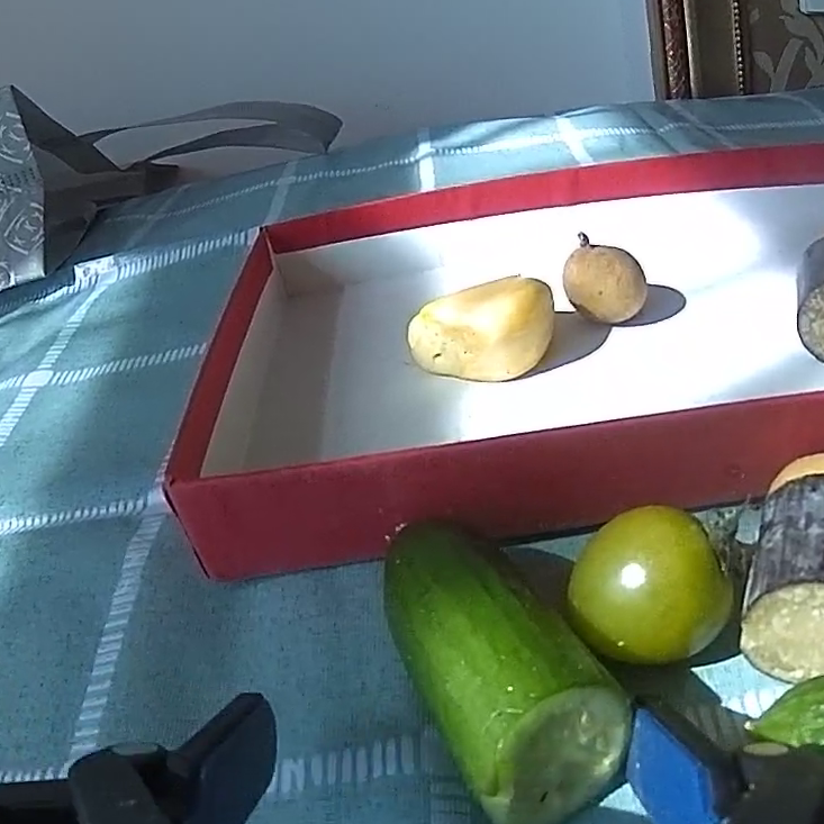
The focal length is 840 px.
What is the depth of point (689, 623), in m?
0.164
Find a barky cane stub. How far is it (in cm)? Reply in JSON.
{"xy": [822, 579], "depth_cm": 14.9}
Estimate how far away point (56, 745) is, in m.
0.184
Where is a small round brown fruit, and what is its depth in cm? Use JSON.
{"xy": [603, 278], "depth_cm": 27.3}
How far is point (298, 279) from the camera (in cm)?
34.7
